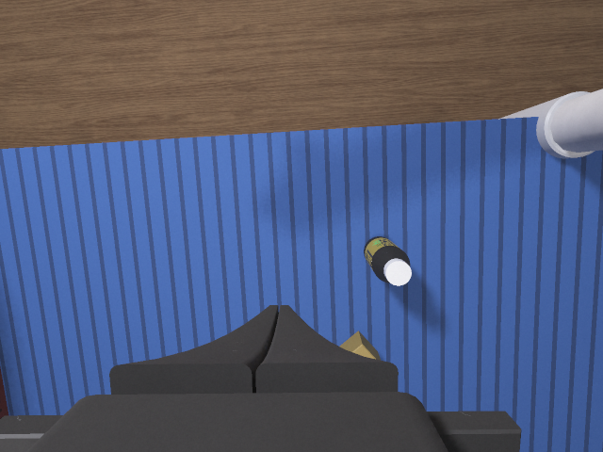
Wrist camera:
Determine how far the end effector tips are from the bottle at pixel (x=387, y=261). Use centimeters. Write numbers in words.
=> Twenty-nine centimetres
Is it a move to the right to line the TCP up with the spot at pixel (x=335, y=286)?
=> Yes
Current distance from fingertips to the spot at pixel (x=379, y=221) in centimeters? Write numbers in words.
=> Thirty-nine centimetres
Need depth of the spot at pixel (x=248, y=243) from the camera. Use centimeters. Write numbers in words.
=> Fifty-three centimetres
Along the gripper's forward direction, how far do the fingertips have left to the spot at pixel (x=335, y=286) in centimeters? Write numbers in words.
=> Thirty-eight centimetres
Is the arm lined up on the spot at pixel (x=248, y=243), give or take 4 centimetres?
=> No
